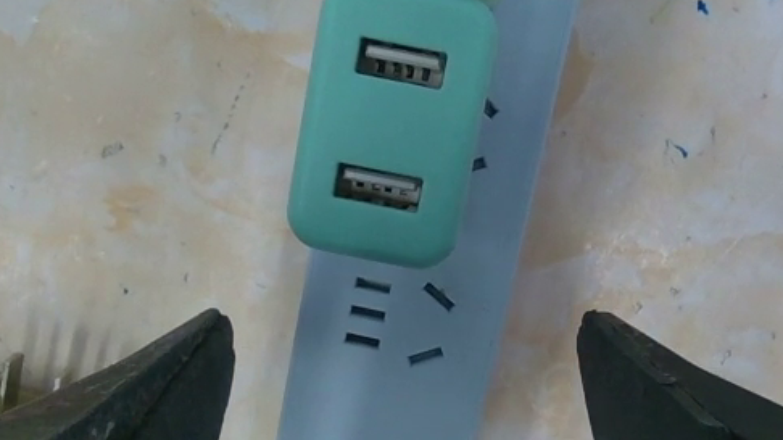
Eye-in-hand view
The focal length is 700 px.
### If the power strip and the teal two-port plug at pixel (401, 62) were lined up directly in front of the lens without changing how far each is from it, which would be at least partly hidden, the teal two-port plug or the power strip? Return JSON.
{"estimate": "the power strip"}

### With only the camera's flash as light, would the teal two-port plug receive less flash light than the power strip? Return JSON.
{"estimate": "no"}

